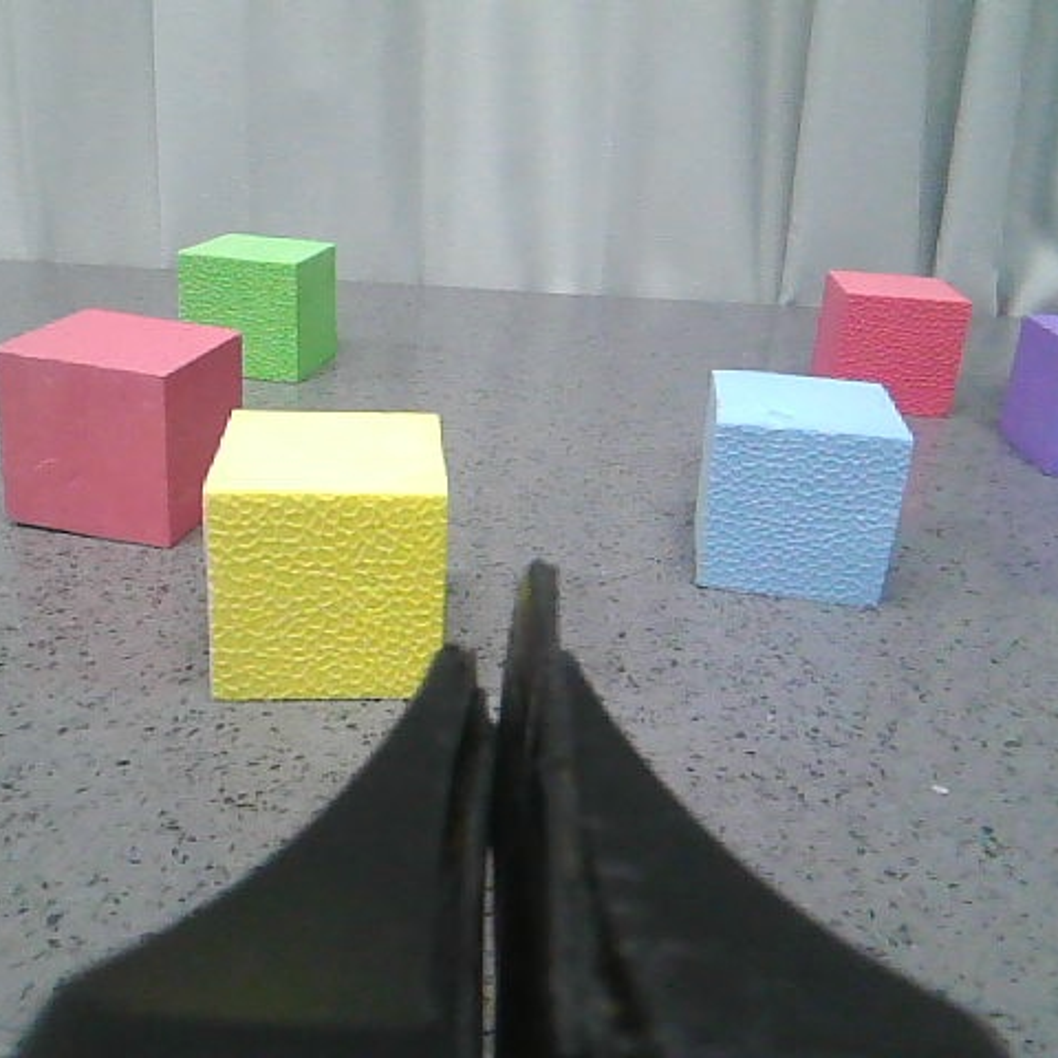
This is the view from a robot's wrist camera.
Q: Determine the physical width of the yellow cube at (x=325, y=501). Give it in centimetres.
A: about 5.8 cm
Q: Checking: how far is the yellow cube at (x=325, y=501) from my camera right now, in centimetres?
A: about 26.4 cm
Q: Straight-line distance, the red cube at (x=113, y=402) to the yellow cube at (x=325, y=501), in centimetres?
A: about 11.9 cm
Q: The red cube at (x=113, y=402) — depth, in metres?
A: about 0.345 m
